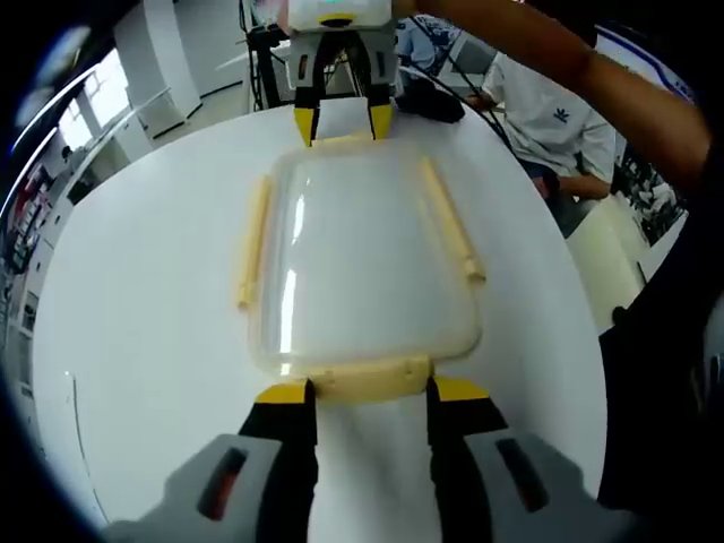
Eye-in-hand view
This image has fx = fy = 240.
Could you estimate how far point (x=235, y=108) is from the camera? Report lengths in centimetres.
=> 209.6 cm
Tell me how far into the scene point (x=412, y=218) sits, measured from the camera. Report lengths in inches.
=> 7.0 in
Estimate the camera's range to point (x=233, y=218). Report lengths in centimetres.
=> 18.3 cm
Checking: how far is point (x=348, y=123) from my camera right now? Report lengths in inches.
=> 10.0 in
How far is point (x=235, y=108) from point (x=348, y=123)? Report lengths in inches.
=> 119.9 in
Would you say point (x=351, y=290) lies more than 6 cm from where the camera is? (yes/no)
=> yes
